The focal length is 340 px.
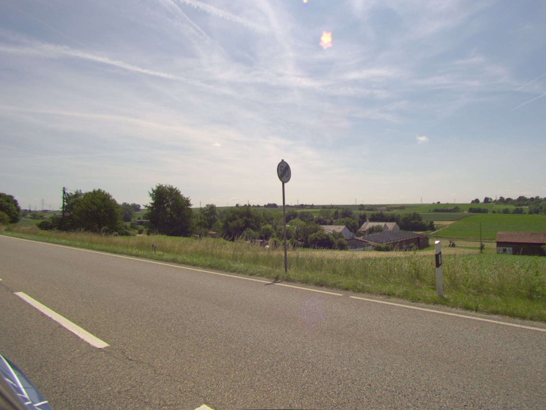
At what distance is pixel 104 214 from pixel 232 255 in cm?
5533

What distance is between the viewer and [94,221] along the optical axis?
60.4 meters

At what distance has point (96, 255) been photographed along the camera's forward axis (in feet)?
46.0

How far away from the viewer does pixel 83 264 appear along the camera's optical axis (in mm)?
10963

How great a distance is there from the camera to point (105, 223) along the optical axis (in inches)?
2397

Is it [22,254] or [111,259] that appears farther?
[22,254]

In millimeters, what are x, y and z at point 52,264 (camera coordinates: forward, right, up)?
(10899, -6917, -1814)

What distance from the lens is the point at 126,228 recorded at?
255ft

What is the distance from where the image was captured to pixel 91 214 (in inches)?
2354

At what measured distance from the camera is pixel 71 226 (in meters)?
70.3

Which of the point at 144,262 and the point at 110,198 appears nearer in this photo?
the point at 144,262

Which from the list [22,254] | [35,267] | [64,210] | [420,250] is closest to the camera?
[420,250]

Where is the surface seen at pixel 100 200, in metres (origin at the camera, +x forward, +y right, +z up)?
(61.60, -30.70, 0.85)

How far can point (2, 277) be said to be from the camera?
828 cm

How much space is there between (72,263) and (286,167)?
25.3 ft

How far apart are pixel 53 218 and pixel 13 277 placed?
7373 cm

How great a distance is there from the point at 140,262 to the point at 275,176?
601 centimetres

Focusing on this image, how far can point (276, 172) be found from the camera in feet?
29.4

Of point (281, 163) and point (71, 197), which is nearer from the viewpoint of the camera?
point (281, 163)

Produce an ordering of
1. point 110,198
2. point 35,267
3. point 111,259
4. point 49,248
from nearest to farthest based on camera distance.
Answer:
1. point 35,267
2. point 111,259
3. point 49,248
4. point 110,198

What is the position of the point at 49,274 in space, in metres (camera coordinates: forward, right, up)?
(8.88, -5.70, -1.73)

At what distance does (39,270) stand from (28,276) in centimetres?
128

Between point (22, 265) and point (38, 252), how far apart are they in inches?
202
